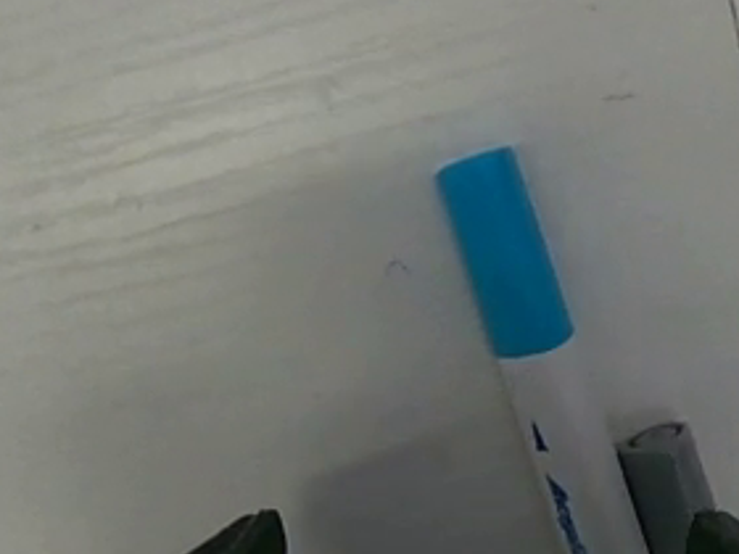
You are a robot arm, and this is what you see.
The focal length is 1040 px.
<question>camera to the point at (77, 338) distance pls</question>
<answer>The depth is 15.8 centimeters.</answer>
<question>Camera distance of the point at (481, 309)?</question>
<answer>Depth: 16.0 centimeters.</answer>
<question>does the point at (220, 83) exceed 30 centimeters in distance from the camera
Return a boolean.</question>
<answer>false</answer>
<question>what's the real distance the point at (54, 389) to the point at (220, 83)</question>
<answer>The distance is about 5.1 centimeters.</answer>
<question>In this picture, how far from the camera is the point at (54, 389)?</question>
<answer>Approximately 15.8 centimeters.</answer>
<question>Distance from camera to the point at (666, 307): does it exceed 30 centimeters? Return a boolean.</question>
<answer>false</answer>
<question>The point at (69, 125) — depth?</question>
<answer>Maybe 15.7 centimeters.</answer>
<question>Distance of the point at (666, 307) relative to the point at (207, 375)?</question>
<answer>Straight line: 7.2 centimeters.</answer>
